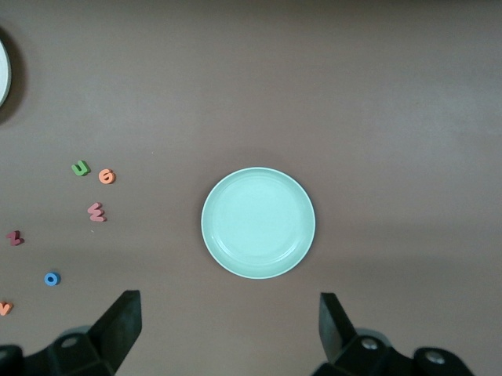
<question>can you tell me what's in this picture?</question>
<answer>a light teal plate sits on a plain grey-brown surface with a few small colorful letter-shaped pieces to its left, part of a pale round object at the left edge, and two black gripper parts at the bottom.</answer>
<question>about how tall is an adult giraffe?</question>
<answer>an adult giraffe is usually around 4.5 to 5.5 meters tall.</answer>
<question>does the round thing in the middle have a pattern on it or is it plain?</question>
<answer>plain, with a raised rim</answer>
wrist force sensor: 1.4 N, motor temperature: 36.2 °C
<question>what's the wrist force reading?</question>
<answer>1.4 N</answer>
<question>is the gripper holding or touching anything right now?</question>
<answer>no, nothing</answer>
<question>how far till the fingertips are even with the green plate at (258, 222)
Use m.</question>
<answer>The green plate at (258, 222): 0.379 m.</answer>
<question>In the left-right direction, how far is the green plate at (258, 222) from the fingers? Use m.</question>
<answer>Something like 0.024 m right.</answer>
